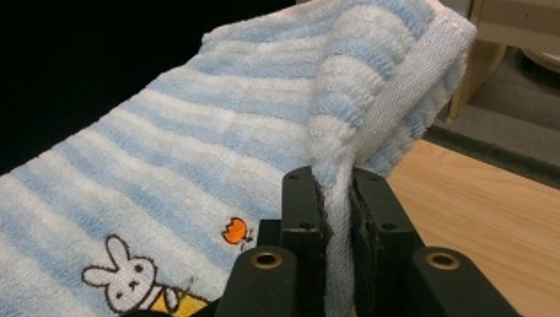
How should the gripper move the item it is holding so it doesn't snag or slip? Keep a firm pinch on the fabric and lift it slowly, so the loose part can hang freely.
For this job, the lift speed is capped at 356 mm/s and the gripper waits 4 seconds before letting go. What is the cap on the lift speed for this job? The lift speed is capped at 356 mm/s.
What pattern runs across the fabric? It has wide, soft stripes in two alternating colours.
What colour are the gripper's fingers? Black
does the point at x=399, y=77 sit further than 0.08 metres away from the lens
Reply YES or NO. YES
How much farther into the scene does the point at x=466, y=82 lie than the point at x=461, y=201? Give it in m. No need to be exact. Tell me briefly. My estimate is 1.02 metres.
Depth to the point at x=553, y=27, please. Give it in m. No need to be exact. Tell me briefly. 1.08 metres, roughly.
